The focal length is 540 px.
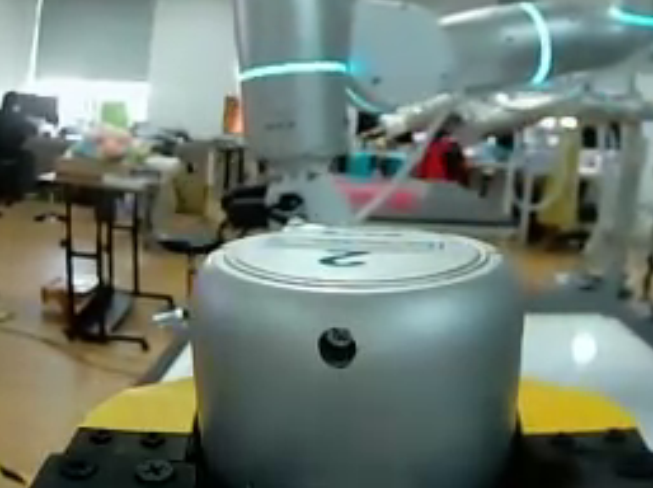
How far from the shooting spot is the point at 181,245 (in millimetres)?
2623

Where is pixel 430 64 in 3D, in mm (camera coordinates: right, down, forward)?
(103, -177, 508)

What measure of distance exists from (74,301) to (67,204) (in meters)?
0.45

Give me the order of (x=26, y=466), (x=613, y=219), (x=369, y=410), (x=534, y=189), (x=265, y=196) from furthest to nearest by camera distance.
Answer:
(x=534, y=189) > (x=613, y=219) > (x=26, y=466) > (x=265, y=196) > (x=369, y=410)

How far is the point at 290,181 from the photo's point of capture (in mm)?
461

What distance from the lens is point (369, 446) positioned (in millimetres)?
72

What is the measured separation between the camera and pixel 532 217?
14.558ft

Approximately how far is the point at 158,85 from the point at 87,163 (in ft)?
9.72

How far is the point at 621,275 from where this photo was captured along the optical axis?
2270 mm

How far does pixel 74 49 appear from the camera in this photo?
186.85 inches

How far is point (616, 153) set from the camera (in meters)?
2.22

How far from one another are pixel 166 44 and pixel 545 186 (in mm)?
3732

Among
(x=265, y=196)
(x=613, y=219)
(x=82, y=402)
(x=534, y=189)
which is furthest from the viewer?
(x=534, y=189)

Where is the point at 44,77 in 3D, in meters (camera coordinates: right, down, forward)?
(-2.939, -1.579, 4.810)

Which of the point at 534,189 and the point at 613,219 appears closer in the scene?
the point at 613,219

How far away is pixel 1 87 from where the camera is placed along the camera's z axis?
15.633ft

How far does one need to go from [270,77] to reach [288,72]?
1.6 cm

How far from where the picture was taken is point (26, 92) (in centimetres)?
481.8

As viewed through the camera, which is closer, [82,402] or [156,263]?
[82,402]

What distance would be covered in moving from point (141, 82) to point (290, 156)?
4886 mm

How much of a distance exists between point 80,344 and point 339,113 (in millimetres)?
2219

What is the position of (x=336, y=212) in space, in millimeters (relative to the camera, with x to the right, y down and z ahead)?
(9, -28, 477)

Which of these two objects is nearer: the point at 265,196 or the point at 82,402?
the point at 265,196
